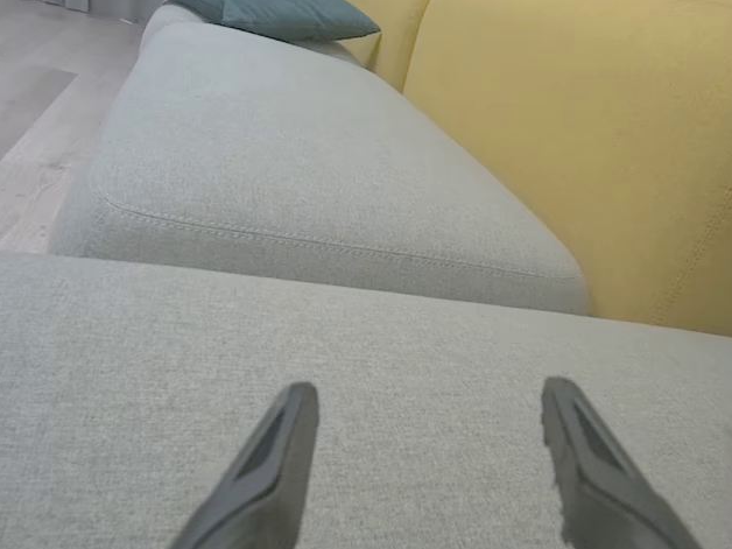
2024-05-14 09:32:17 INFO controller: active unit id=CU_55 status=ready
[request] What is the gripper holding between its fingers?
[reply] The gripper isn't holding anything, as its fingers are open with nothing between them.
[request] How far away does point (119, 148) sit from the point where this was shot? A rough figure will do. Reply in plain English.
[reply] Point (119, 148) lies at roughly 596 mm from the camera.
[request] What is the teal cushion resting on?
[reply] The teal cushion is resting on the sofa.
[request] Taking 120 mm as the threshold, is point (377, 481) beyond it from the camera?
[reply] yep
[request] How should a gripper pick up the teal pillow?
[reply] Pinch a corner or edge of the soft fabric gently but firmly, then lift it slowly so it doesn't slip.
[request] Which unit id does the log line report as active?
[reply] The active unit id is CU_55.
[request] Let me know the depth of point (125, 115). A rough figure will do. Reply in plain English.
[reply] The scene depth at point (125, 115) is 699 mm.
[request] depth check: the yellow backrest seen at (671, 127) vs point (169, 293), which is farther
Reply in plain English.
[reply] Between the yellow backrest seen at (671, 127) and point (169, 293), the greater distance from the camera belongs to the yellow backrest seen at (671, 127).
